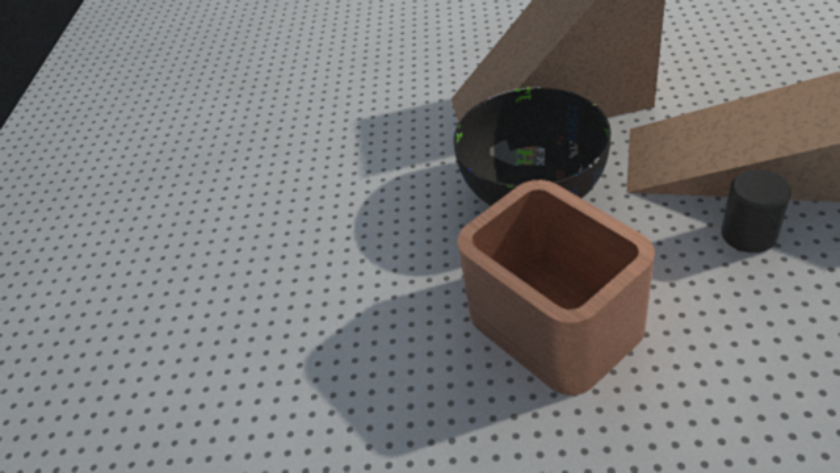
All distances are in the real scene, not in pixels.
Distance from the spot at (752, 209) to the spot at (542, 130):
12.7 cm
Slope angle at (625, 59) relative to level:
90 degrees
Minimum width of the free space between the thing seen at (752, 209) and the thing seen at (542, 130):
5.9 cm
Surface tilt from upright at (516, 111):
11 degrees
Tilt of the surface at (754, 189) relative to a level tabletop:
0 degrees
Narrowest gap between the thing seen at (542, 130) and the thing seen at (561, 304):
0.9 cm
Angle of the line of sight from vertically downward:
44 degrees
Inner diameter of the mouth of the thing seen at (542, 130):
7.9 cm
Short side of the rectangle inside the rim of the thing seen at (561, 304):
4.5 cm
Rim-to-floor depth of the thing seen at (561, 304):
4.7 cm
